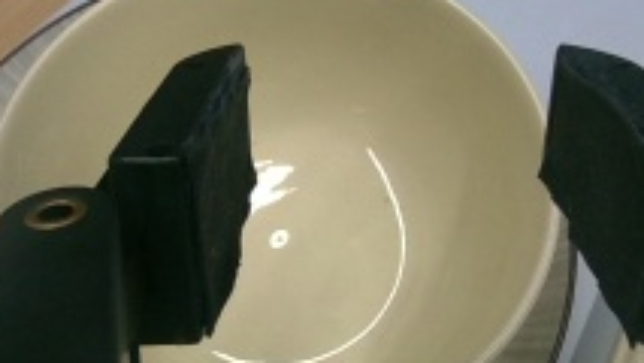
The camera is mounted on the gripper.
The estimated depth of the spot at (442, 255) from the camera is 18.6 cm.
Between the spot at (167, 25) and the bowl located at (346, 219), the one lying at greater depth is the bowl located at (346, 219).
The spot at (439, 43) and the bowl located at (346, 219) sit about 6.7 cm from each other.
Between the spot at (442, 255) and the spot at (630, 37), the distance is 13.3 cm.
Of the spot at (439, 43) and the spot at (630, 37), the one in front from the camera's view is the spot at (439, 43).
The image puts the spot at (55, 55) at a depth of 15.3 cm.
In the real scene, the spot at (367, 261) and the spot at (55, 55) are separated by 10.5 cm, point to point.
